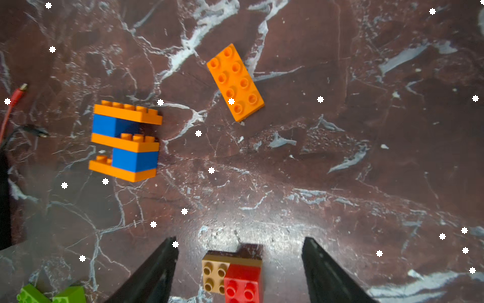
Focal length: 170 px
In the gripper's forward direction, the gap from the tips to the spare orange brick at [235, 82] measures 4.4 inches.
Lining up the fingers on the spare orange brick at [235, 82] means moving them 0.2 inches left and 2.7 inches up.
